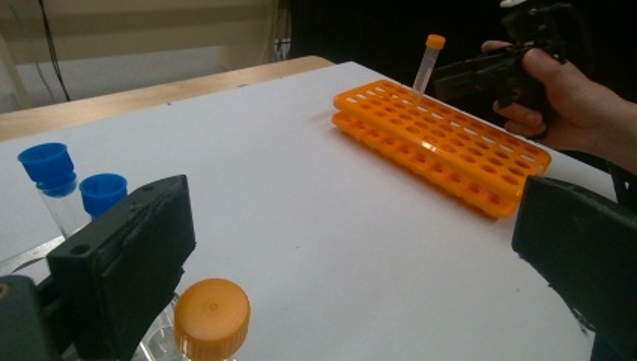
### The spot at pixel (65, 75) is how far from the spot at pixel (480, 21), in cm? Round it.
approx 173 cm

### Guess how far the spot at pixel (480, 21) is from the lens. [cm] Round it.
Maybe 101 cm.

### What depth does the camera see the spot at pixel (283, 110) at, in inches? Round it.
Depth: 18 in.

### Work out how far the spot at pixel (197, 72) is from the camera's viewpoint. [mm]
I'd estimate 2062 mm.

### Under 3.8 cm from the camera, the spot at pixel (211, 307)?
no

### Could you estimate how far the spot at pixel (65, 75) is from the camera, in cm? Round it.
148 cm from the camera.

